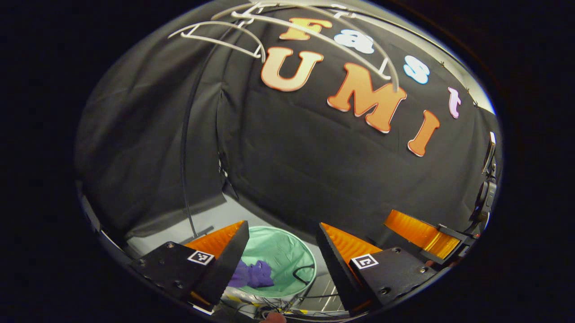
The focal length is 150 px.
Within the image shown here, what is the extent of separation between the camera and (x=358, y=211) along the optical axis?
76.1 centimetres

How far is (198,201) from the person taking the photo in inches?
30.74

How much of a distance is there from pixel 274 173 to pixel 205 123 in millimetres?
556

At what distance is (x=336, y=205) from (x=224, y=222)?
722 millimetres

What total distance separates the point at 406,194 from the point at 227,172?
3.963ft

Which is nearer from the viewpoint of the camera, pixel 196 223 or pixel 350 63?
pixel 350 63

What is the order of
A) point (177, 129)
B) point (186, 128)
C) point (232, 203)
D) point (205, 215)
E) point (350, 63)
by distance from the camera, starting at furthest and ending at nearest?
point (232, 203) → point (205, 215) → point (177, 129) → point (350, 63) → point (186, 128)

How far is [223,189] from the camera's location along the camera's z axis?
103.0 cm

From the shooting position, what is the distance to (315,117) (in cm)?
67.0

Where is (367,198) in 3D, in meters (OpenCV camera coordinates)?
(0.470, 0.237, 0.715)

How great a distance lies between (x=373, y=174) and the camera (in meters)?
0.665

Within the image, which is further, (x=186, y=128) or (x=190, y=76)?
(x=190, y=76)

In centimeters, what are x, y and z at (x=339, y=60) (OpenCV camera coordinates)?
(25.8, -57.2, 49.1)

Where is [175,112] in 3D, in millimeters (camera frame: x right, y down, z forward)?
(-585, -302, 543)

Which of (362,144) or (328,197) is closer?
(362,144)

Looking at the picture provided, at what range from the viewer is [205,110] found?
0.701 meters

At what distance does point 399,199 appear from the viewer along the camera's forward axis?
2.009 feet

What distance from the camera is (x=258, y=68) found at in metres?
0.666

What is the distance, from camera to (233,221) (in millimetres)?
839

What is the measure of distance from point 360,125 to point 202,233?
108.4cm

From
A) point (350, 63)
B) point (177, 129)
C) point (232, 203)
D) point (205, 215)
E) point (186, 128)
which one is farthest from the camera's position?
point (232, 203)

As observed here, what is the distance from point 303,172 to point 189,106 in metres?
0.664

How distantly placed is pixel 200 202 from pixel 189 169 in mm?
270
